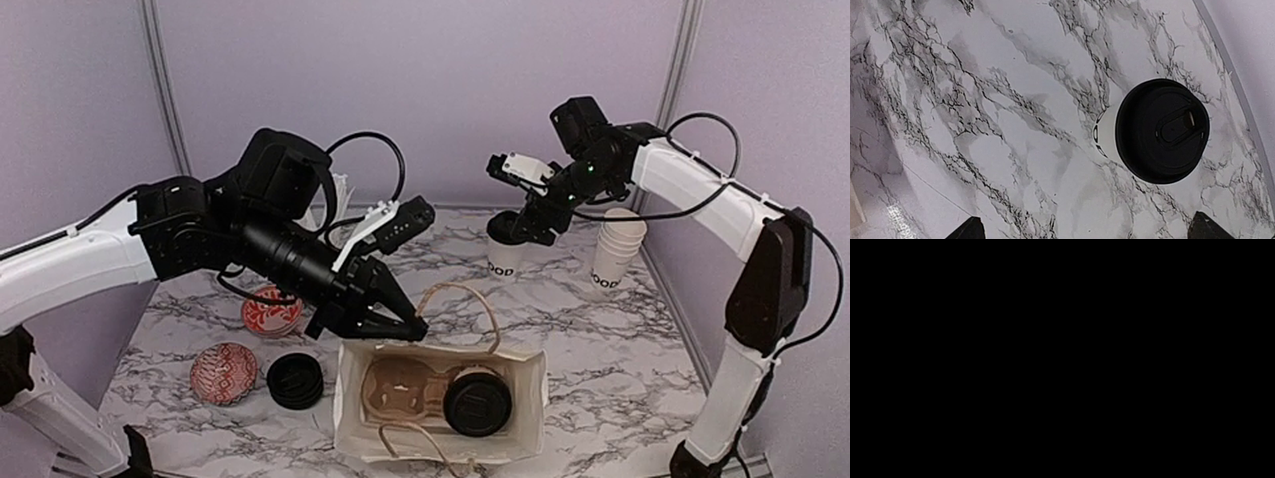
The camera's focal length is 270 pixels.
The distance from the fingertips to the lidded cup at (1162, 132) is 12.9 centimetres.
